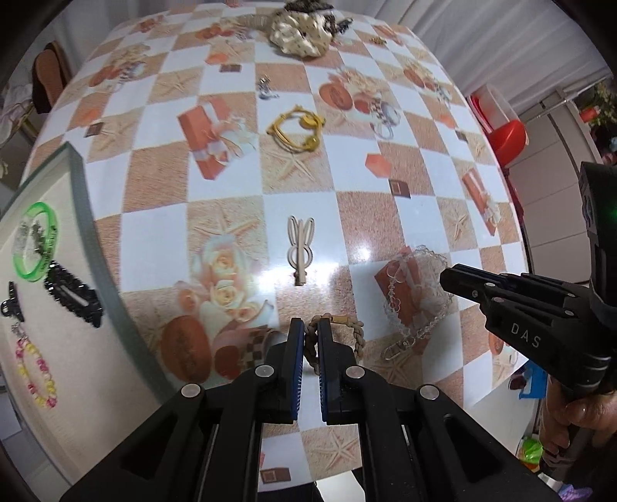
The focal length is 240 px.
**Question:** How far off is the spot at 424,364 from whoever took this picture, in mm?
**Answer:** Looks like 203 mm.

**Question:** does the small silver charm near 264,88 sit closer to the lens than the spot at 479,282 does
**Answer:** No

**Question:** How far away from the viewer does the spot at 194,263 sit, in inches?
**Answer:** Maybe 6.5 in.

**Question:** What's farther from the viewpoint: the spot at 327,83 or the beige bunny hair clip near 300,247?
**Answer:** Looks like the spot at 327,83.

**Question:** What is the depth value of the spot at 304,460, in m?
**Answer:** Approximately 0.157 m.

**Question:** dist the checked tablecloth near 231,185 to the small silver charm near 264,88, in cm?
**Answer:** Close to 13.3 cm.

